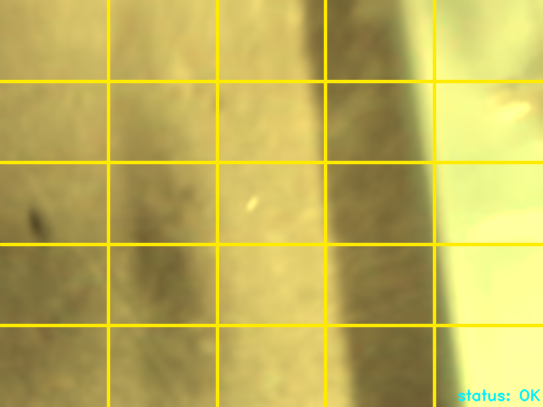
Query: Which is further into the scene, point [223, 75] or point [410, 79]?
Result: Point [223, 75] sits farther back.
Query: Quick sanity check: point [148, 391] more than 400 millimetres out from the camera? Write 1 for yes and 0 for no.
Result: 0
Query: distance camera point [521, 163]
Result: Close to 157 millimetres.
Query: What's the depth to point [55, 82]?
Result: It's 174 millimetres away.
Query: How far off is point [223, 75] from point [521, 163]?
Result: Straight line: 64 millimetres.
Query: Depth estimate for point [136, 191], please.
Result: Depth: 177 millimetres.
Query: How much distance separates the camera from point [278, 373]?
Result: The camera is 181 millimetres from point [278, 373].
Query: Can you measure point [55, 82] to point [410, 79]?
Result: That's roughly 66 millimetres.
